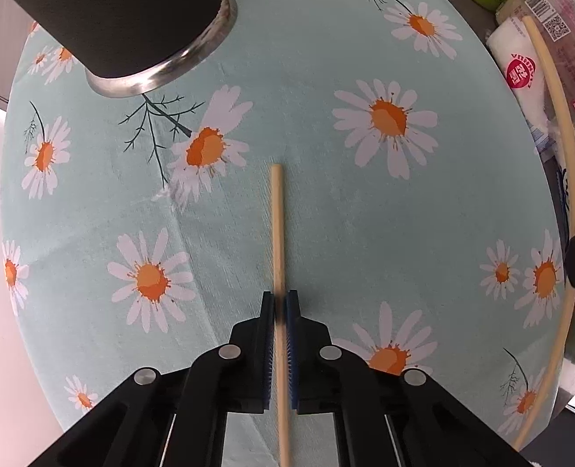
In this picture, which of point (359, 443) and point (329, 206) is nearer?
point (359, 443)

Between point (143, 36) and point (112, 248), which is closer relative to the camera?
point (143, 36)

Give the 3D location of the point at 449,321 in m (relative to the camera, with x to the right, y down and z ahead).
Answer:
(0.091, 0.049, 0.128)

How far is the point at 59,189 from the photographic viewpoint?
0.433ft

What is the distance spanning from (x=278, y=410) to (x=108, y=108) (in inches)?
8.23

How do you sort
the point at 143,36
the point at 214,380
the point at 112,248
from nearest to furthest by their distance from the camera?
the point at 214,380 < the point at 143,36 < the point at 112,248

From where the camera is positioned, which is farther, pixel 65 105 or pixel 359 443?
pixel 65 105

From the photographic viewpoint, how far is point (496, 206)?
0.427ft

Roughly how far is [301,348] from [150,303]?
9.0 cm

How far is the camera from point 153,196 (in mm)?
131

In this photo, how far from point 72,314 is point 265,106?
17.3cm

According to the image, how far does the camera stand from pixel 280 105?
0.133m

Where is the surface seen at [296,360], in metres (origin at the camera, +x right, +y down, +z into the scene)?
(0.003, 0.040, 0.080)

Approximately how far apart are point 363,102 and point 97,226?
167mm

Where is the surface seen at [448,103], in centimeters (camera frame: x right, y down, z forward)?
(10.0, -8.0, 13.3)

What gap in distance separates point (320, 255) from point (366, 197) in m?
0.037

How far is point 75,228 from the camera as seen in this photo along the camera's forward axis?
131 mm

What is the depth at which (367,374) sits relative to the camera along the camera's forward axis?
6.9 cm

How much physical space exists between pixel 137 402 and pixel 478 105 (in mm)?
226

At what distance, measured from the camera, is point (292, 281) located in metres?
0.129

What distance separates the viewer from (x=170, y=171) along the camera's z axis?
0.132m

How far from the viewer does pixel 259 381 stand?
0.072m

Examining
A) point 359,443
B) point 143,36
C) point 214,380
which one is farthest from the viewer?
point 143,36
